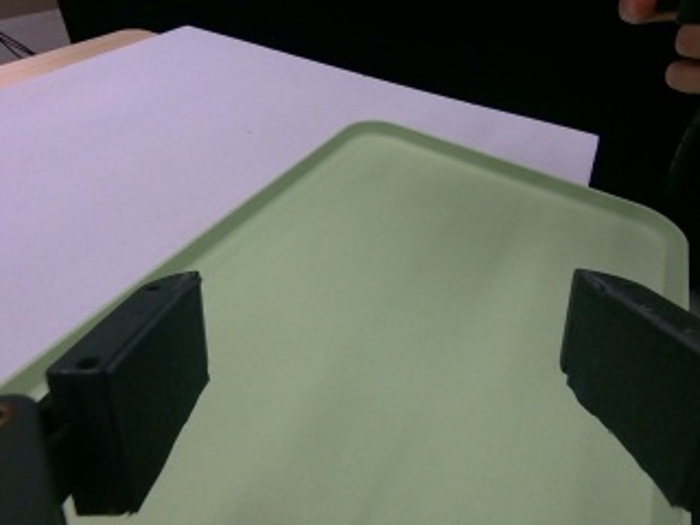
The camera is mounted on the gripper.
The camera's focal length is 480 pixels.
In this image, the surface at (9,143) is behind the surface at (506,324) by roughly 9.7 centimeters.
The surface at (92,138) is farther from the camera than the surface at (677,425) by 32.5 centimeters.
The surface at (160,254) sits 29.5 centimeters from the camera.
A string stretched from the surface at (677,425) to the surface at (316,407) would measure 17.7 centimeters.
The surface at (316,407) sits 22.4 centimeters from the camera.
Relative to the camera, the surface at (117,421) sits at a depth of 6.0 centimeters.
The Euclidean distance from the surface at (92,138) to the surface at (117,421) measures 39.6 centimeters.
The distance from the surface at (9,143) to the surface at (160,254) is 19.2 centimeters.
